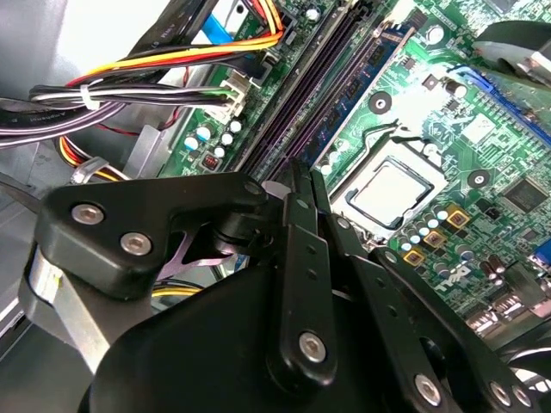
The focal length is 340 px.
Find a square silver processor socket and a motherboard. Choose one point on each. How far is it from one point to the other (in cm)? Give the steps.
Square silver processor socket: pixel (394, 182), depth ≈ 19.6 cm
Motherboard: pixel (391, 95), depth ≈ 17.6 cm
Offset in the image plane ≈ 4.5 cm
Depth offset = 19.6 - 17.6 = 2.0 cm
Total distance = √(offset in the image plane² + depth offset²) = √(4.5² + 2.0²) = 4.9 cm
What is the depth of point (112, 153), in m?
0.222
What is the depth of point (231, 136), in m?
0.183
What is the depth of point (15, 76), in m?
0.205
